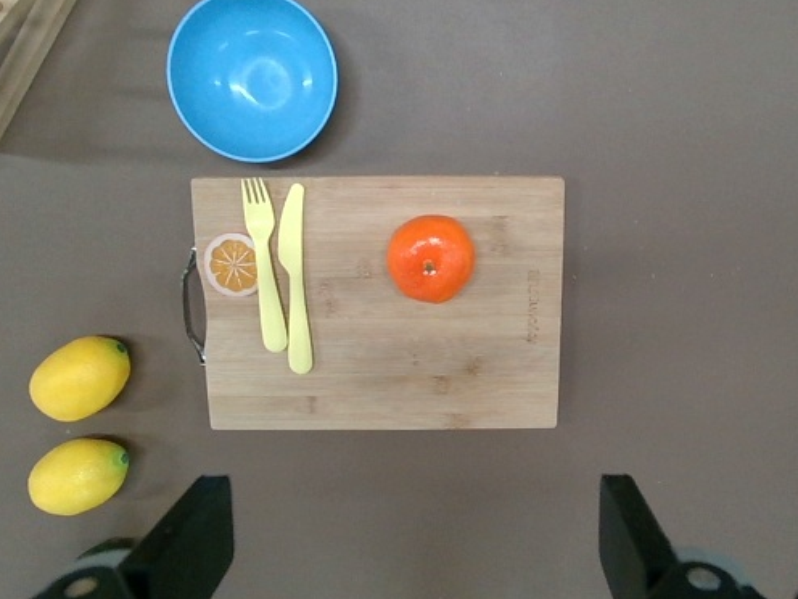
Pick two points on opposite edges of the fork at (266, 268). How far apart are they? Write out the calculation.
Real span ≈ 15.7 cm
Edge pixels: (254, 177), (278, 351)
Apparent span = √((278 - 254)² + (351 - 177)²) = 176 px
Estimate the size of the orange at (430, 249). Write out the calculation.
Real span ≈ 7.1 cm
Edge pixels: (430, 214), (430, 301)
Apparent span = 301 - 214 = 87 px
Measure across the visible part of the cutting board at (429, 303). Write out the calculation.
Real span ≈ 32.0 cm
Edge pixels: (206, 303), (560, 303)
Apparent span = 560 - 206 = 354 px
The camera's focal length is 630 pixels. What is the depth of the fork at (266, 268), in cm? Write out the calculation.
Distance from the camera = focal length · real span / apparent span = 630 · 15.7 / 176 = 56.2 cm
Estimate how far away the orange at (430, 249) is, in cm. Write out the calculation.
Distance from the camera = focal length · real span / apparent span = 630 · 7.1 / 87 = 51.4 cm
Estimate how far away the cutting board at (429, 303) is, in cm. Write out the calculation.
Distance from the camera = focal length · real span / apparent span = 630 · 32.0 / 354 = 56.9 cm
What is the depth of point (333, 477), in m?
0.61
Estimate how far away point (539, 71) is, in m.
0.55
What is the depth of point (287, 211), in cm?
54.6
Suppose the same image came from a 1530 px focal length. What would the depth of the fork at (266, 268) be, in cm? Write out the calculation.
Distance from the camera = focal length · real span / apparent span = 1530 · 15.7 / 176 = 136.5 cm
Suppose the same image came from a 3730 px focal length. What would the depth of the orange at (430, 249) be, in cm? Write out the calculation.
Distance from the camera = focal length · real span / apparent span = 3730 · 7.1 / 87 = 304.4 cm
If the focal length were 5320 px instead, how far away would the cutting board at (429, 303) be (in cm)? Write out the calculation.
Distance from the camera = focal length · real span / apparent span = 5320 · 32.0 / 354 = 480.9 cm
